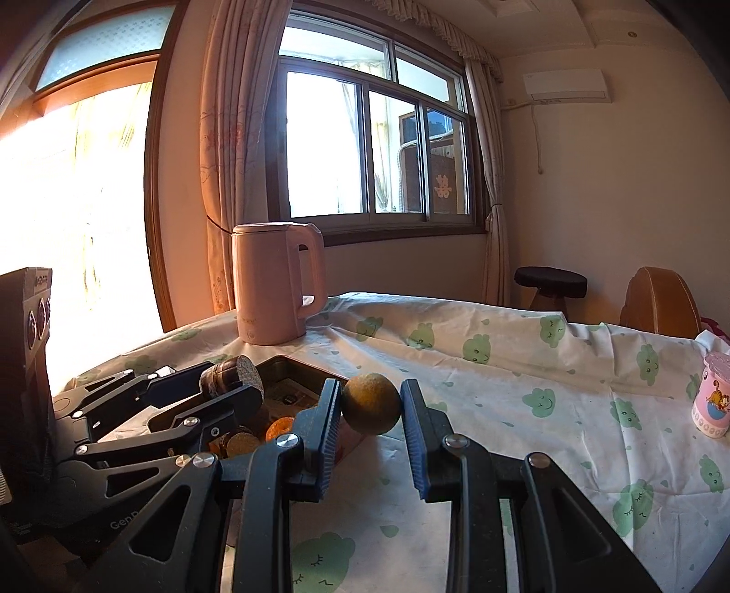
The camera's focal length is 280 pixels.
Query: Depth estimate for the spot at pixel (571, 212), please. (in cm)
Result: 178.0 cm
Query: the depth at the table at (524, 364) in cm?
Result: 34.9 cm
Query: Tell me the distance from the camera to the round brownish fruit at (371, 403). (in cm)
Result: 10.6 cm
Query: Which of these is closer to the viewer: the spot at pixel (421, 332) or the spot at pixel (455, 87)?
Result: the spot at pixel (421, 332)
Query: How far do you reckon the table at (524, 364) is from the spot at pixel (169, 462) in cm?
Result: 40.4 cm
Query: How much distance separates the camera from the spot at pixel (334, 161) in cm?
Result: 136.8 cm
